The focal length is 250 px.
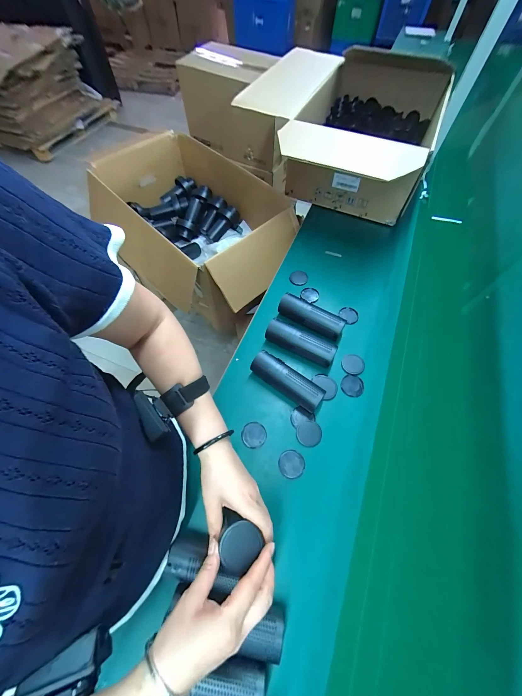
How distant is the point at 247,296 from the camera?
0.784 m

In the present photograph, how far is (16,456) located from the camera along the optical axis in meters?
0.133

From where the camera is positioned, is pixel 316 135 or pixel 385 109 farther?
pixel 385 109

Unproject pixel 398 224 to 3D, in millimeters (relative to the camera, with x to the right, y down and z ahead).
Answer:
(458, -411, 839)

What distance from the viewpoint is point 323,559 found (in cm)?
42.8

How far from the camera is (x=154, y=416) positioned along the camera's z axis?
340mm

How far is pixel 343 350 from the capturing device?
0.611 metres

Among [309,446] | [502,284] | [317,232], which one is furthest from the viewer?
[502,284]

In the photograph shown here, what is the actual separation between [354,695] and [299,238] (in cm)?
95.4

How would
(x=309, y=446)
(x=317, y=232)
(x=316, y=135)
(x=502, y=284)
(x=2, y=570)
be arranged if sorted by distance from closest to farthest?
(x=2, y=570)
(x=309, y=446)
(x=316, y=135)
(x=317, y=232)
(x=502, y=284)

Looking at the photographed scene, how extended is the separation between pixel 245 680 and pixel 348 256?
34.85 inches

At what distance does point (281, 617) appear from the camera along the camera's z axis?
1.197 feet

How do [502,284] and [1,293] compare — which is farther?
[502,284]

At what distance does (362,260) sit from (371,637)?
824 mm

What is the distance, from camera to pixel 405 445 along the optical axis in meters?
0.594

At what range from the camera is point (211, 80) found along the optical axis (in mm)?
1397

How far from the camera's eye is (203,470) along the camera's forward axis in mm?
326

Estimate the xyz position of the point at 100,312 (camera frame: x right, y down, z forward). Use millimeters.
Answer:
(-145, -32, 227)

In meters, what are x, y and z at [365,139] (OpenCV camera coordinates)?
(0.278, -0.555, 0.667)

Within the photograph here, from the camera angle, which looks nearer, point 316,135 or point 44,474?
point 44,474

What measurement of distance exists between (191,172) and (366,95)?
78.3 centimetres

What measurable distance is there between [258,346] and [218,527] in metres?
0.375

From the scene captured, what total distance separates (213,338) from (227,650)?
4.234 feet
